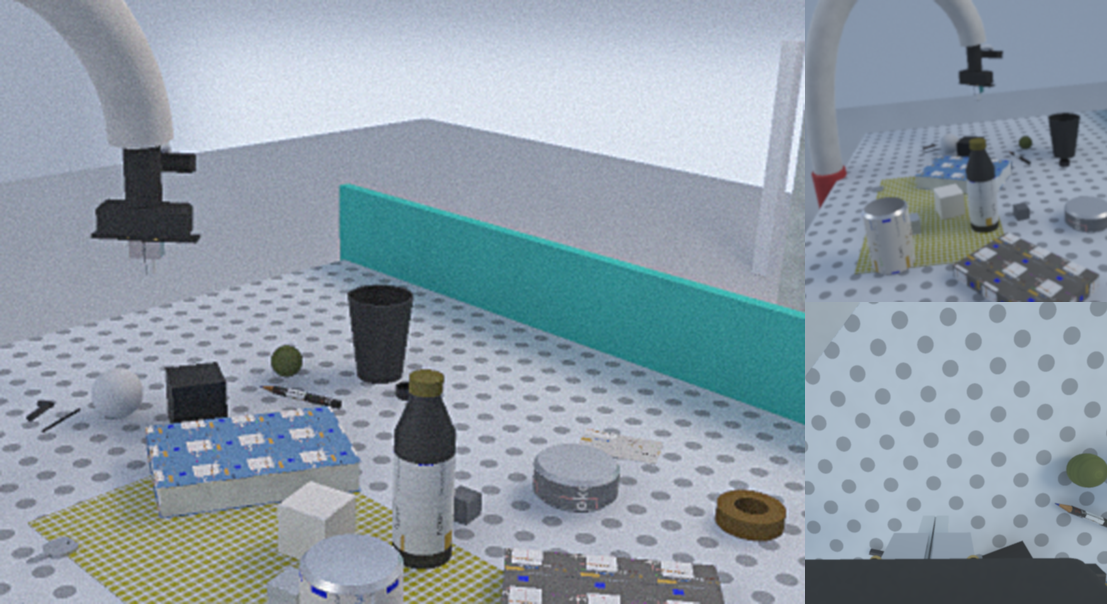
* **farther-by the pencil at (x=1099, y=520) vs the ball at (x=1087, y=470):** 37 millimetres
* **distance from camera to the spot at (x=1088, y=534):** 260 millimetres
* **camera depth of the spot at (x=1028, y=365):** 227 millimetres
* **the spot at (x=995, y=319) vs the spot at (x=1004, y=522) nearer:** the spot at (x=995, y=319)
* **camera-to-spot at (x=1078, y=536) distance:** 260 millimetres
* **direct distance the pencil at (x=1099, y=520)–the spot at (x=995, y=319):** 274 millimetres
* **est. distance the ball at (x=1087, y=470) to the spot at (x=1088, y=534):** 109 millimetres
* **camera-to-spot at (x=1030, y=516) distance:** 255 millimetres
